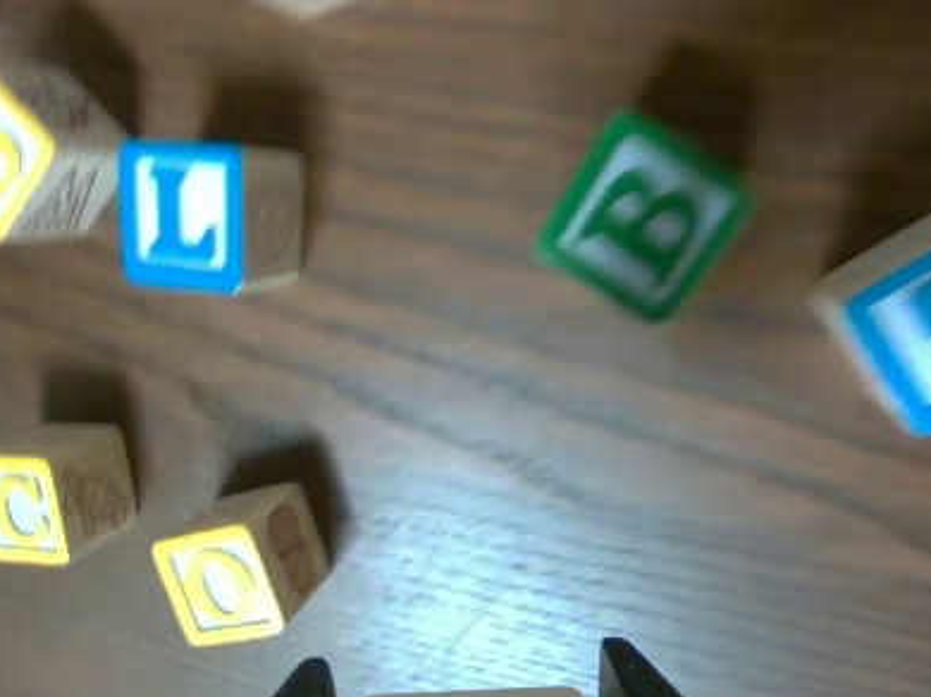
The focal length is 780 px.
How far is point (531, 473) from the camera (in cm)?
19.4
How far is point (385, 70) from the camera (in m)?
0.176
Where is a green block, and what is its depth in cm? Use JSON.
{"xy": [655, 206], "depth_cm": 14.1}
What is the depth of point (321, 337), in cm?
19.9
